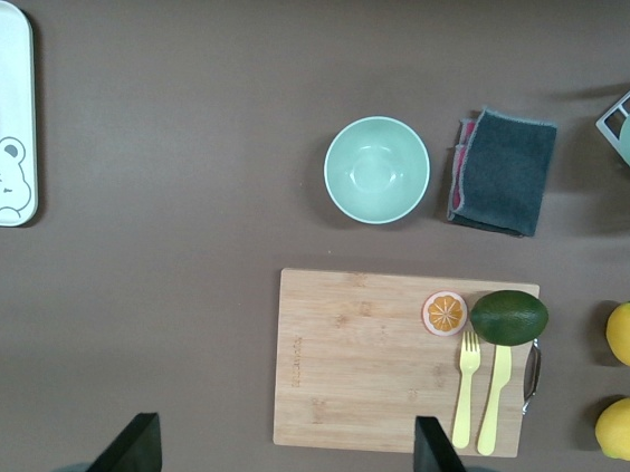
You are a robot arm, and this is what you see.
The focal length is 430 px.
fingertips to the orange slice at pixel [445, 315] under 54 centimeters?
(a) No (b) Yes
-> b
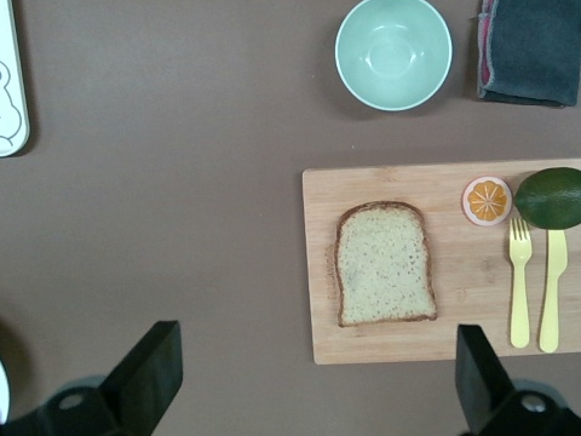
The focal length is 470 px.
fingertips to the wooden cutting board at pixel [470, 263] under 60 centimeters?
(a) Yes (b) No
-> a
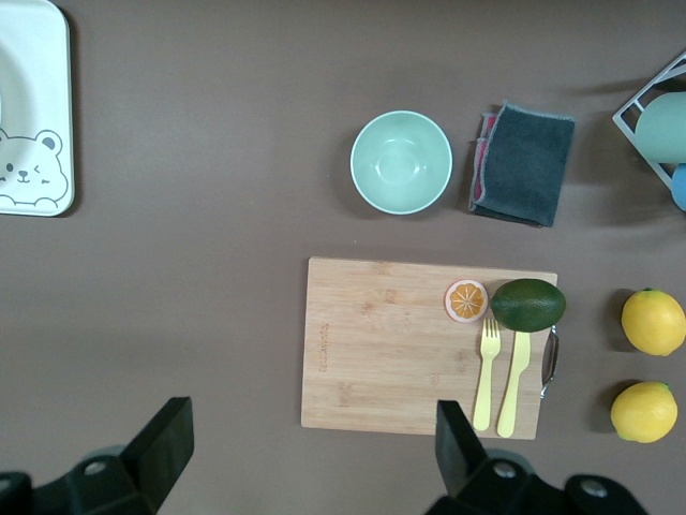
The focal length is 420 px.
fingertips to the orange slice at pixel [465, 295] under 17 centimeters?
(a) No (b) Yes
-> a
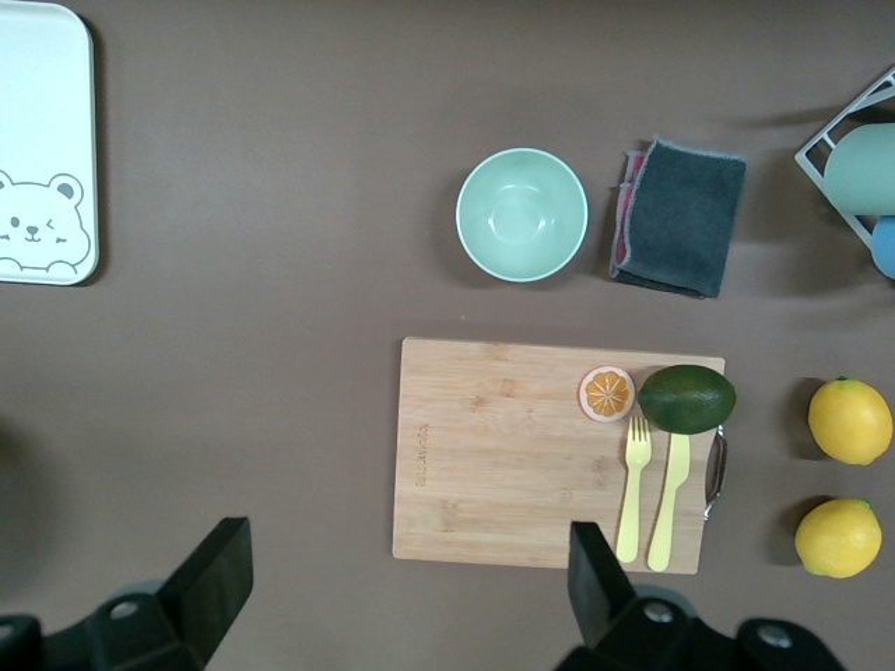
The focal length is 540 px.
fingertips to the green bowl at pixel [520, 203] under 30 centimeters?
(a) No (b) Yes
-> a
